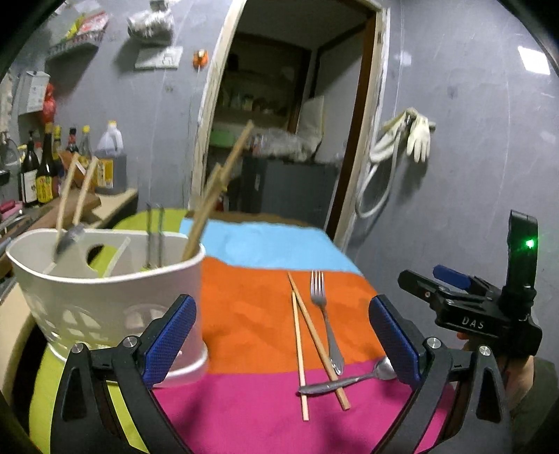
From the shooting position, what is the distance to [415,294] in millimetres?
154

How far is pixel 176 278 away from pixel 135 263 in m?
0.075

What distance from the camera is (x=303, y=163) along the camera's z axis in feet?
4.063

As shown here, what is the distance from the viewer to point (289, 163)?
118.5cm

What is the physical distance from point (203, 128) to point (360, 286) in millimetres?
701

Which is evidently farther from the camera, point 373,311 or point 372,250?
point 372,250

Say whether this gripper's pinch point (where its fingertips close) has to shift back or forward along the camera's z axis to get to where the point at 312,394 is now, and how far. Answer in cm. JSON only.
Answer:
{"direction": "forward", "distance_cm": 3.5}

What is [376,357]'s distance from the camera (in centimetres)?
21.4

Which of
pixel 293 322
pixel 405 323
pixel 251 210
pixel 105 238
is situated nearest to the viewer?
pixel 405 323

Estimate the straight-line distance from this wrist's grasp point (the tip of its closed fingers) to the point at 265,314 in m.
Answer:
0.148

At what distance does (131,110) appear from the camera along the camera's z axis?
0.519 m

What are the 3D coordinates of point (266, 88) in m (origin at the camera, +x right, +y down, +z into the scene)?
(-0.142, -1.422, 1.709)

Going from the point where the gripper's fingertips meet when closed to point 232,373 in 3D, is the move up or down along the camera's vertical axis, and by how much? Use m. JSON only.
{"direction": "down", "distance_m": 0.100}

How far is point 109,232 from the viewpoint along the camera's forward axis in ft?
0.464

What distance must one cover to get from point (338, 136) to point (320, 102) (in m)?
0.396

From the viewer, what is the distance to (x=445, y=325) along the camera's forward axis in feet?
0.360

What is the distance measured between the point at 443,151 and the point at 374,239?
55.0 centimetres

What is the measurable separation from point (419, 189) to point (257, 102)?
1681 millimetres

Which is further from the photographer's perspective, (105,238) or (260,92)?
(260,92)

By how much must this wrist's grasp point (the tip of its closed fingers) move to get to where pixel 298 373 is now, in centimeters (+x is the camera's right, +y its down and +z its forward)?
(1.8, 10.7, 5.7)

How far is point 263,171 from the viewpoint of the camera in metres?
1.178

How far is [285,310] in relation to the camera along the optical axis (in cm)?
27.6

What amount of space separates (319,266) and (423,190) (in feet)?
2.146

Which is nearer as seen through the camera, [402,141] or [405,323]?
[405,323]

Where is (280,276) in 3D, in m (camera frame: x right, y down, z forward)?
(-0.001, 0.066, 0.345)

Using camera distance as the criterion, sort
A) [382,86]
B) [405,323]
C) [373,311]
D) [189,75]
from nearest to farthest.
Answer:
1. [405,323]
2. [373,311]
3. [189,75]
4. [382,86]

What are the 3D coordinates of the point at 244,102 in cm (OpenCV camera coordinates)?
(-34.5, -125.3, 171.7)
